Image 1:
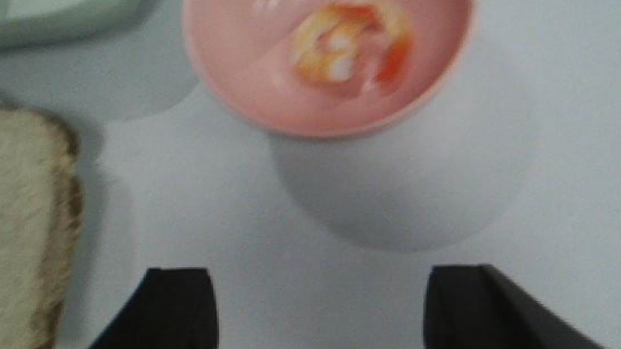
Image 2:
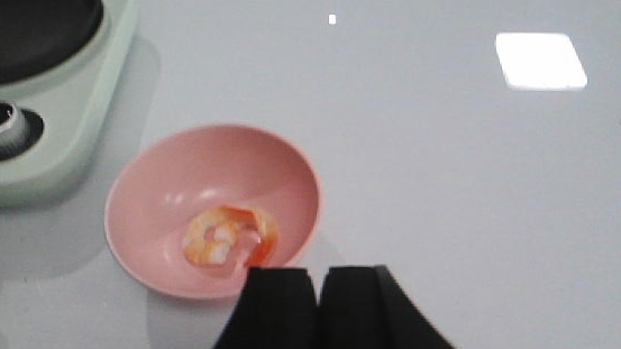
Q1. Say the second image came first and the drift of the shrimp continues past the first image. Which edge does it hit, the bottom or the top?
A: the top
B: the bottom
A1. A: the top

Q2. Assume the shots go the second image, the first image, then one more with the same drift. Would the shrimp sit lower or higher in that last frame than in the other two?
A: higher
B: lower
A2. A: higher

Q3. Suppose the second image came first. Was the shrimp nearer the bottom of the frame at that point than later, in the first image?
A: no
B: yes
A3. B: yes

